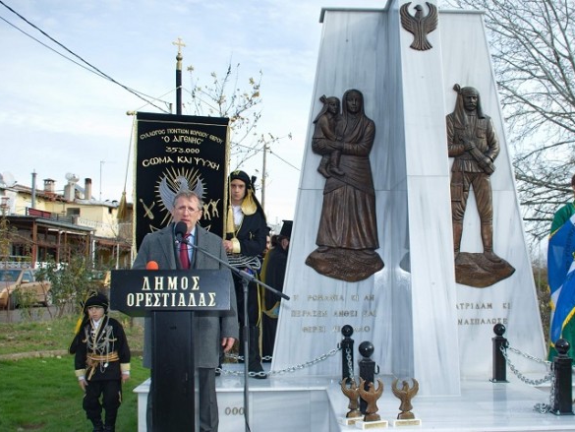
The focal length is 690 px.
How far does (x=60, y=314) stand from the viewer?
1774cm

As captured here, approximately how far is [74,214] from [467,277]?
61.9 meters

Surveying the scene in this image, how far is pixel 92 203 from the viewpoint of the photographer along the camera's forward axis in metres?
67.4

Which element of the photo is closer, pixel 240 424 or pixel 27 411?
pixel 240 424

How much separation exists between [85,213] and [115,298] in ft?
217

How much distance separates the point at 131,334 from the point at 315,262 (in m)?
8.78

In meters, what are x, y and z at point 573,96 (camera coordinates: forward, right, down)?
(17.59, 7.36, -3.06)

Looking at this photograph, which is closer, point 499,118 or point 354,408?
point 354,408

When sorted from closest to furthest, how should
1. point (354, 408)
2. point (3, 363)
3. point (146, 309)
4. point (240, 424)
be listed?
point (146, 309), point (354, 408), point (240, 424), point (3, 363)

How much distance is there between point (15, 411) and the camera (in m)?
8.13

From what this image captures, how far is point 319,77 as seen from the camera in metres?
8.05

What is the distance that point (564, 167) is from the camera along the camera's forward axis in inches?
682

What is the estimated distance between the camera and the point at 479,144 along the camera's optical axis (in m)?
7.98

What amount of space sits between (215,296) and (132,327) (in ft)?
40.3

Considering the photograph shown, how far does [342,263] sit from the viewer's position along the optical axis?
7.79 m

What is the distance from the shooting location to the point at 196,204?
208 inches

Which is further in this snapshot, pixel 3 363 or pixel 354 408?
pixel 3 363

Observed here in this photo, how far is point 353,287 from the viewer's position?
779 centimetres

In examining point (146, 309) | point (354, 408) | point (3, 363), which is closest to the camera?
point (146, 309)

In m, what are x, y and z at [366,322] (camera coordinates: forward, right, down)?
(7.73, 0.88, 1.19)

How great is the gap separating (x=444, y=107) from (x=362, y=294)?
226 cm

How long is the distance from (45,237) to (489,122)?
1707 inches

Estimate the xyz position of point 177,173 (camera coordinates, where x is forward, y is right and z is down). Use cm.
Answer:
(823, -131, -50)
